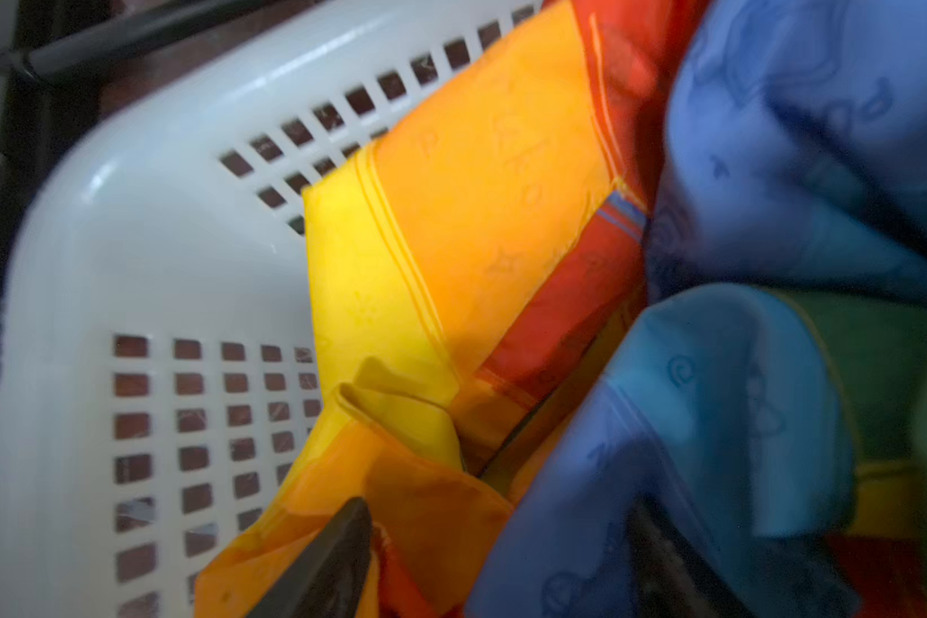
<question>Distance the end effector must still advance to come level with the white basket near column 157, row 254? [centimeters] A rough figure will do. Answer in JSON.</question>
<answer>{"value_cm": 5}</answer>
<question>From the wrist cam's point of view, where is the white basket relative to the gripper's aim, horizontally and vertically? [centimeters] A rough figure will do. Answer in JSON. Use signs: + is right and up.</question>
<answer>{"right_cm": -10, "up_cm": 5}</answer>
